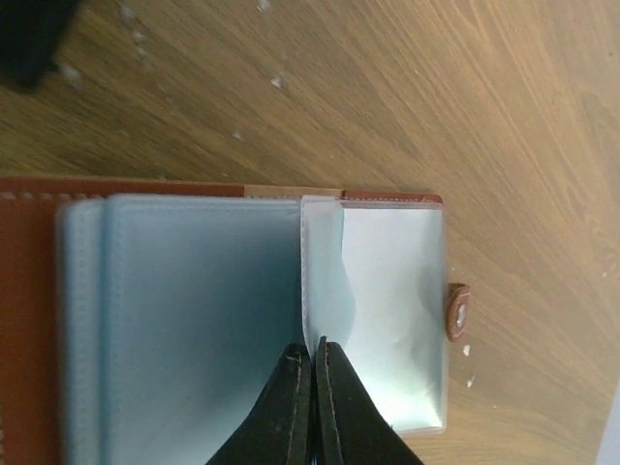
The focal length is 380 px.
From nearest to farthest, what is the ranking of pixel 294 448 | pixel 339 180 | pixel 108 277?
pixel 294 448 < pixel 108 277 < pixel 339 180

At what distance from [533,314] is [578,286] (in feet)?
0.262

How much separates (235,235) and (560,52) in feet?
0.793

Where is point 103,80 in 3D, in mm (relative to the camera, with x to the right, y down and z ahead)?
(-49, -36, 88)

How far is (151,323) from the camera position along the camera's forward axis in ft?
0.273

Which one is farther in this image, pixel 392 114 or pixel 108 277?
pixel 392 114

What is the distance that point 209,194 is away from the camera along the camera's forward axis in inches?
4.20

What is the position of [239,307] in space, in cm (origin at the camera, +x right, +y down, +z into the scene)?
(-1.8, 1.8, 9.5)

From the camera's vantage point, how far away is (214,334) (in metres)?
0.092

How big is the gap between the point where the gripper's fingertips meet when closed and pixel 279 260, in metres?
0.028

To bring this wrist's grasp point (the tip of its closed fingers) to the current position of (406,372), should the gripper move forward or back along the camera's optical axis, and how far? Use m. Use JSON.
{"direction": "forward", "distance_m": 0.054}

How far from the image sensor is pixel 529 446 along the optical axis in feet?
0.926

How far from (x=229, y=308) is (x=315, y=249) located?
3.0cm

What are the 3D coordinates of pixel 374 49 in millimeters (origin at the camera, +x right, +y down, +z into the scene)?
(23, -67, 137)

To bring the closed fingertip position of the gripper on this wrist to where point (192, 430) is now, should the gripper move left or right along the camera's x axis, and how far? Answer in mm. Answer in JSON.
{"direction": "left", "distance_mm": 30}

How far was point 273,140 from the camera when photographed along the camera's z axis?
0.384ft

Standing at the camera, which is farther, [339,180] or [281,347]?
[339,180]

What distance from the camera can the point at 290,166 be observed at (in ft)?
0.399

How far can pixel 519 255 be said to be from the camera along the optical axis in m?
0.229

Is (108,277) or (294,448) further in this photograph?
(108,277)

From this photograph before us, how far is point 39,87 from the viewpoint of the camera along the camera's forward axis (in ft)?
0.265

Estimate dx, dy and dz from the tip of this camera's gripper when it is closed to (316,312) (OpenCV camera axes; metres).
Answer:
(0.001, -0.010, 0.013)

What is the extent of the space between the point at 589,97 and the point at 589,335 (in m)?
0.207

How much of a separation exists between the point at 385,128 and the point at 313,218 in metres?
0.057

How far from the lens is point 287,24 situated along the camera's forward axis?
114 millimetres

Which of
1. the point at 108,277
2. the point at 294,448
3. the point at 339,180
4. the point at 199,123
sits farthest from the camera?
the point at 339,180
